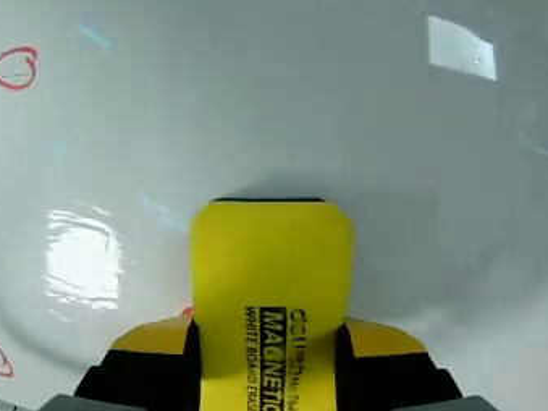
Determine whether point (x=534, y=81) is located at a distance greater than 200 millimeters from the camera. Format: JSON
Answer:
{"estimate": false}
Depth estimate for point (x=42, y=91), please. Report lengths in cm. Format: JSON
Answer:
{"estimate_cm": 12.1}
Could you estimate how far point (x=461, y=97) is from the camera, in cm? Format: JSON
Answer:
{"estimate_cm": 12.4}
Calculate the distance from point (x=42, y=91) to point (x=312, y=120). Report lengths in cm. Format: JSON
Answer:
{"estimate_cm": 12.0}
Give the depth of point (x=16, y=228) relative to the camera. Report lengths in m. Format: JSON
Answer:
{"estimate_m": 0.126}
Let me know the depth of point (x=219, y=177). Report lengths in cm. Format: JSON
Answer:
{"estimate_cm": 12.5}
